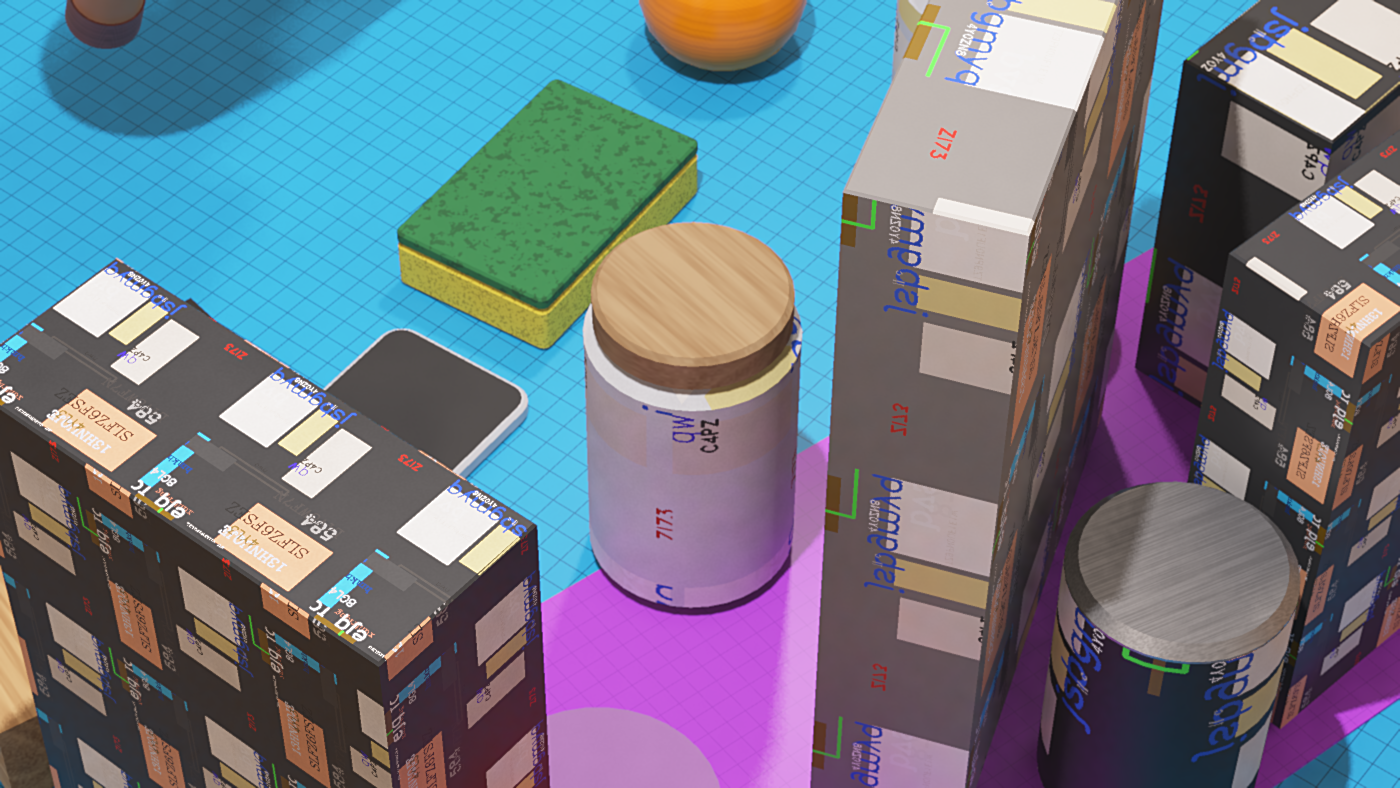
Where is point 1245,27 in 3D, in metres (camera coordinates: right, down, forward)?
(0.190, -0.128, 1.075)

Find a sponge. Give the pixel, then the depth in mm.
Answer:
[545,210], 1196 mm

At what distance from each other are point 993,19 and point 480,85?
44.2 centimetres

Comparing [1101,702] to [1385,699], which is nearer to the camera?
[1101,702]

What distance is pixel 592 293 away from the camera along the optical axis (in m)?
1.024

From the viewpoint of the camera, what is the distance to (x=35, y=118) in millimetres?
1273

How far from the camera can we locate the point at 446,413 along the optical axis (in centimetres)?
114.9

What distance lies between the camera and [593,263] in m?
1.186

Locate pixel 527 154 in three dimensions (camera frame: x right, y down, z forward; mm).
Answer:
(-68, -95, 1218)

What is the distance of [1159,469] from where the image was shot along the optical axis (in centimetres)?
114.1

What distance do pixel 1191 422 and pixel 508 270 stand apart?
26.4 cm

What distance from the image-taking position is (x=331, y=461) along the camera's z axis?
834mm

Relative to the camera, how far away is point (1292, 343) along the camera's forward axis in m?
0.948

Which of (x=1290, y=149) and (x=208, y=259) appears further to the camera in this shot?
(x=208, y=259)

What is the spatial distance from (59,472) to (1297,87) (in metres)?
0.451

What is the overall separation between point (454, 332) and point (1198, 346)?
0.930 ft

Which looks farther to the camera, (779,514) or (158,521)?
(779,514)

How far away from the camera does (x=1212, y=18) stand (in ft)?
4.335
